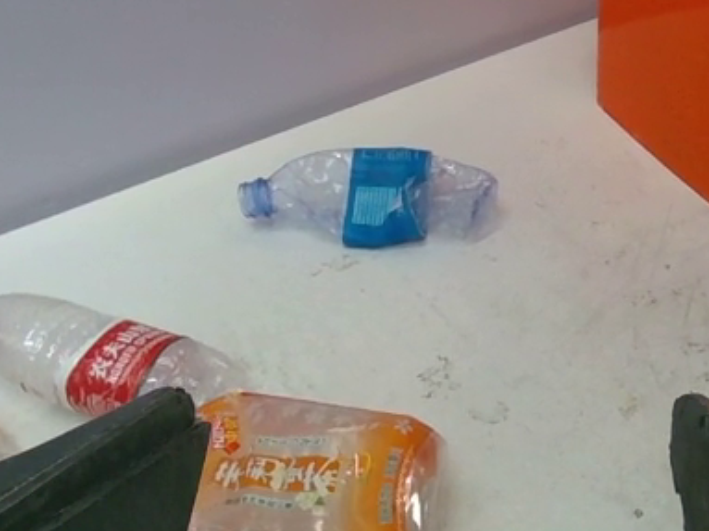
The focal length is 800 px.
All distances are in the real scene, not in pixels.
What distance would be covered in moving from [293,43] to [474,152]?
7.72 inches

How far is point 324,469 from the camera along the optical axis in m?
0.402

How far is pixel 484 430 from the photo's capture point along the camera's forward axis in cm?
49.1

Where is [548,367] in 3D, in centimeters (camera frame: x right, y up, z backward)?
(13.0, -6.8, -52.3)

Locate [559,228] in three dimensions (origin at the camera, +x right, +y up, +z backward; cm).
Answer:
(16.6, 3.0, -63.3)

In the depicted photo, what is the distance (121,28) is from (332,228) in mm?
234

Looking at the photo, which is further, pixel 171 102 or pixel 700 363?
pixel 171 102

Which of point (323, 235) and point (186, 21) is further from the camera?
point (186, 21)

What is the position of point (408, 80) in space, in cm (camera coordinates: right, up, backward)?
(5.8, 19.2, -84.9)

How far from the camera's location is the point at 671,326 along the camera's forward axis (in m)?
0.537

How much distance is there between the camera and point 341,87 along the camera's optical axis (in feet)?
2.670

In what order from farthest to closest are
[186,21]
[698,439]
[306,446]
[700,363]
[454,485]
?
[186,21], [700,363], [454,485], [306,446], [698,439]

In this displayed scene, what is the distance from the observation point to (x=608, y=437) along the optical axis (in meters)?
0.474

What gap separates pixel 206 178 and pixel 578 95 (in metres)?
0.367

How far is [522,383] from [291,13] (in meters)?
0.416

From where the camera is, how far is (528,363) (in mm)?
529

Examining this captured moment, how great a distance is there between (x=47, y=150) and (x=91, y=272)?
123 millimetres

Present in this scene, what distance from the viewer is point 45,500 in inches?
3.85

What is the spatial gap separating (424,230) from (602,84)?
253 mm

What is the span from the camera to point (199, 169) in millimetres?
756

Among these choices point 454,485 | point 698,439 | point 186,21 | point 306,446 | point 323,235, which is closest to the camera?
point 698,439

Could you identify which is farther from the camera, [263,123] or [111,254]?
[263,123]

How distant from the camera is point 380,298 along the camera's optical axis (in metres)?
0.596
